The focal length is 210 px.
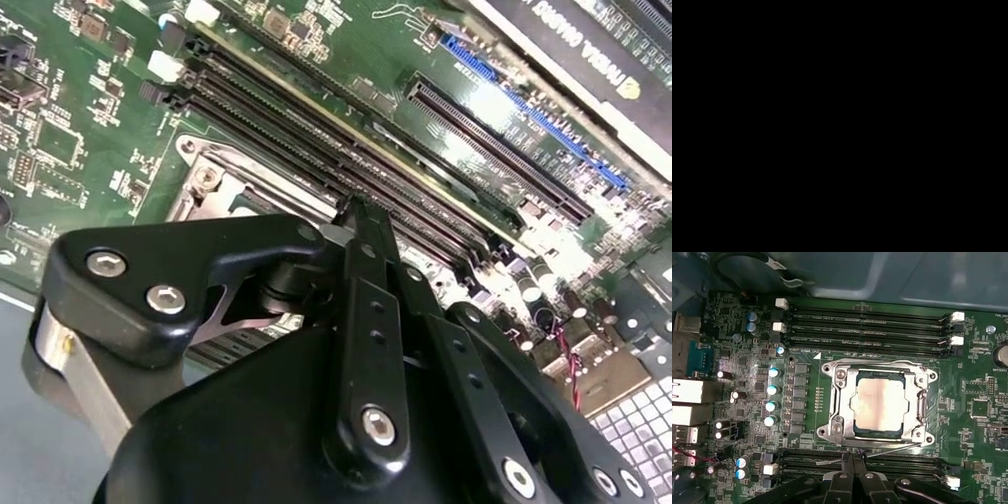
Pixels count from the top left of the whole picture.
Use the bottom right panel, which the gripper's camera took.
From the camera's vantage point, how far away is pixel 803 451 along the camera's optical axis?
178 mm

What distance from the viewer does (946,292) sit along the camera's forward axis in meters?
0.165

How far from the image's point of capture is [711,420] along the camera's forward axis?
0.181 metres

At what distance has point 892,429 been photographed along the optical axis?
6.92 inches

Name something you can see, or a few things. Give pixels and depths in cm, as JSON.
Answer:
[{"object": "motherboard", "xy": [803, 425], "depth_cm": 18.1}]

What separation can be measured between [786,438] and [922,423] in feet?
0.392

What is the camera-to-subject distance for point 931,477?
0.584 feet

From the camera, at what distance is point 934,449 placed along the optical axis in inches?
7.23

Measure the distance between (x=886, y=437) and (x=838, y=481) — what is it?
0.090m

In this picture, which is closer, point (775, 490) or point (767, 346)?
point (775, 490)

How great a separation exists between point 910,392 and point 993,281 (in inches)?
3.92

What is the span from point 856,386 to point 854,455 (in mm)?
57

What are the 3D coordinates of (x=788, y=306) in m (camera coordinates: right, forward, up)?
(-0.043, 0.173, 0.062)

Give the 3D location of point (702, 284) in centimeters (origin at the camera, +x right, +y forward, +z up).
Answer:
(-9.6, 14.4, 6.8)

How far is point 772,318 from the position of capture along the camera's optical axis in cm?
17.9

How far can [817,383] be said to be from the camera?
185 mm

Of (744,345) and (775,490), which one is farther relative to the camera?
(744,345)

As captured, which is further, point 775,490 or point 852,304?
point 852,304
